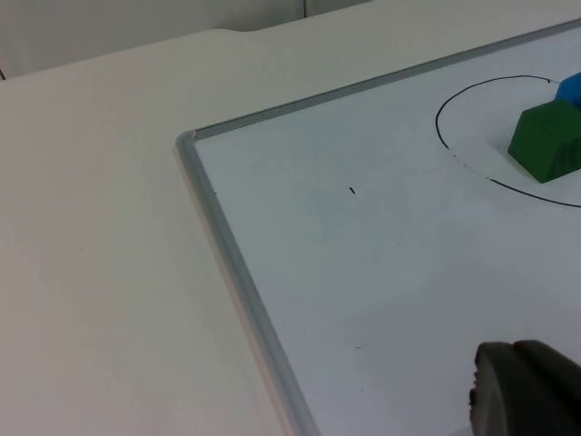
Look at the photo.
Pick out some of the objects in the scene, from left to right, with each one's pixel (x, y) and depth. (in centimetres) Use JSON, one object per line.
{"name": "whiteboard", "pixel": [381, 235], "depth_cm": 48.6}
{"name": "green block", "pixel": [546, 139], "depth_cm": 49.0}

